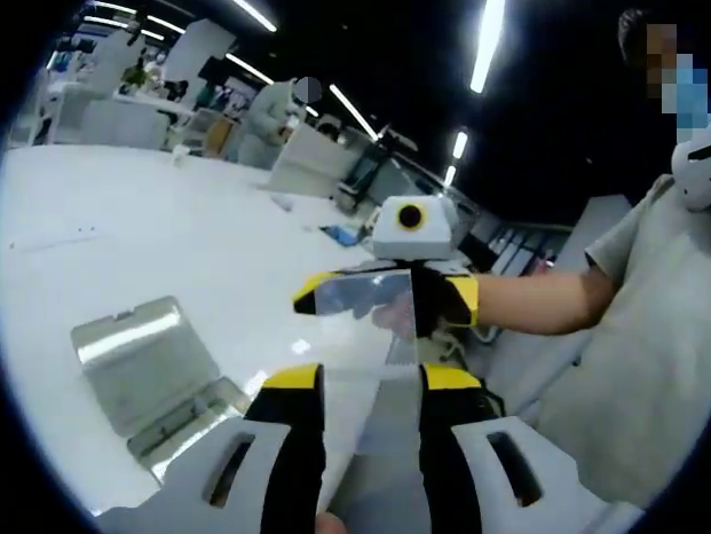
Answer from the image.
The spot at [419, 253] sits 9.2 inches from the camera.
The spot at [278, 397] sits 3.2 inches from the camera.
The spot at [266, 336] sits 15.5 inches from the camera.
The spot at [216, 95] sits 98.1 inches from the camera.
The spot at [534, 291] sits 11.1 inches from the camera.
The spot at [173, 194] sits 21.9 inches from the camera.
